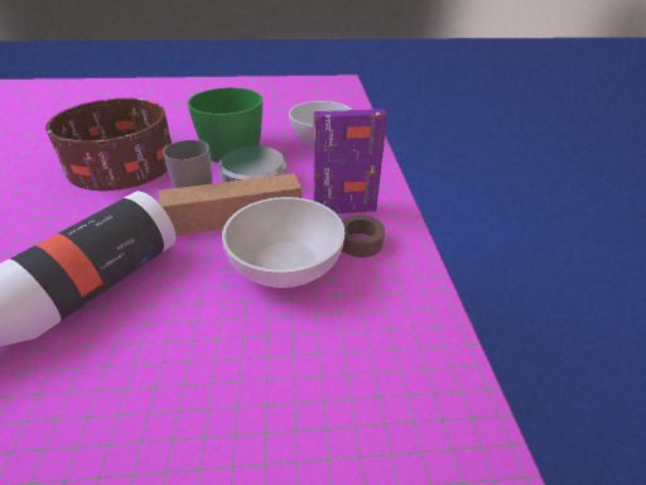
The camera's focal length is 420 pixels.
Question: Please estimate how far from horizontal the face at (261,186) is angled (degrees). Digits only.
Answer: 1

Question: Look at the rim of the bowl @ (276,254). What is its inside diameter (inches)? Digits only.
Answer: 4.3

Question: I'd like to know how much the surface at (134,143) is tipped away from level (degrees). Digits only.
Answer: 90

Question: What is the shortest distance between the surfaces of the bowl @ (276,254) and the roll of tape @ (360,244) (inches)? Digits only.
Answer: 0.4

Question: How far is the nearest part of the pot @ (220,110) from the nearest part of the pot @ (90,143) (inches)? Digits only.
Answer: 1.2

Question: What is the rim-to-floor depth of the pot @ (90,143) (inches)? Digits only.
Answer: 2.3

